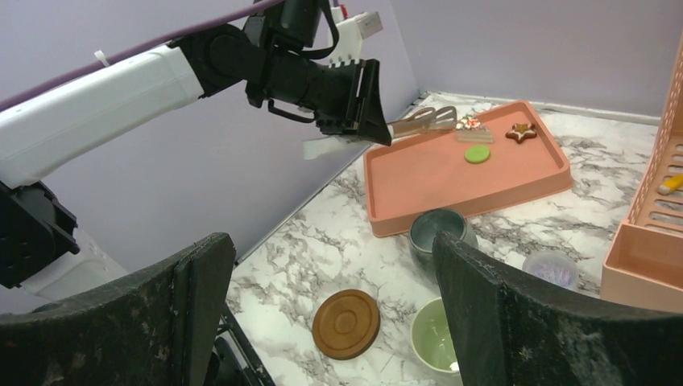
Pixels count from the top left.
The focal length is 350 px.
What is the lateral distance, with direction, from the gripper tips to the pale green glazed mug near [430, 334] in millimetres?
For the pale green glazed mug near [430, 334]: 111 millimeters to the right.
how much to nudge the hand left or right for the brown coaster near [347, 315]
Give it in millimetres.
About 12 millimeters to the right.
